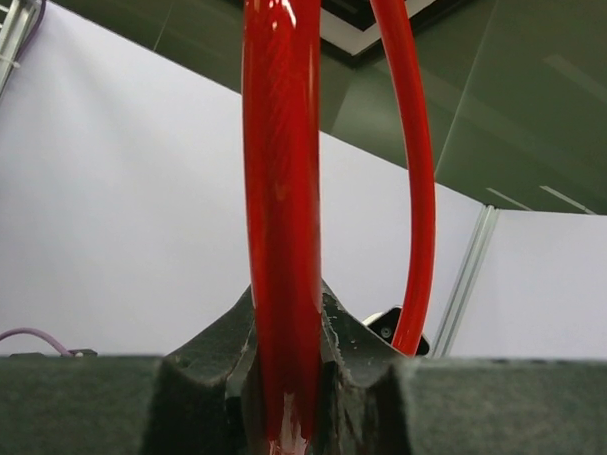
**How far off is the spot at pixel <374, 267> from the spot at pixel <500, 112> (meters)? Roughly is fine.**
About 0.86 m.

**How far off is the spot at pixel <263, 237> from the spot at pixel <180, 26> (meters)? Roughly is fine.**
About 2.55 m.

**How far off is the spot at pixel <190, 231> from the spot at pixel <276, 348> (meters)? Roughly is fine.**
About 0.77 m.

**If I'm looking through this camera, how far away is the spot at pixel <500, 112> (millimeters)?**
About 1473 mm.

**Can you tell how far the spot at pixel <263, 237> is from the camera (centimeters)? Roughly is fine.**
About 9 cm.

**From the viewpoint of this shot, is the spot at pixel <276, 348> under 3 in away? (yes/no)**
No.

